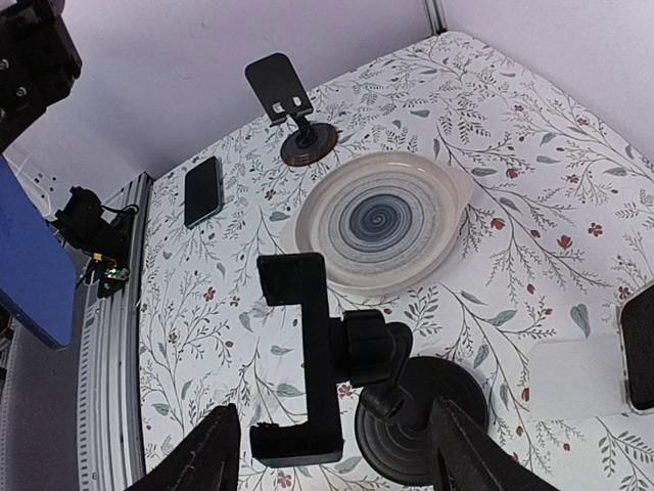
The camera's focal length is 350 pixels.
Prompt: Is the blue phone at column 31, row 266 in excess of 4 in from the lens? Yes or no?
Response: Yes.

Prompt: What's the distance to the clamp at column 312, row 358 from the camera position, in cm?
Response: 9.7 cm.

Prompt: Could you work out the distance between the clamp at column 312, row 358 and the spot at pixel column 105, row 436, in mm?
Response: 458 mm.

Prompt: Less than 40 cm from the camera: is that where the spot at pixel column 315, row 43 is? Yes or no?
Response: No.

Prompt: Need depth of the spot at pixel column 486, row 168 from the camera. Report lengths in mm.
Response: 375 mm.

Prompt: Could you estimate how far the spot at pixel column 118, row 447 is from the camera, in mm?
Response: 343 mm.

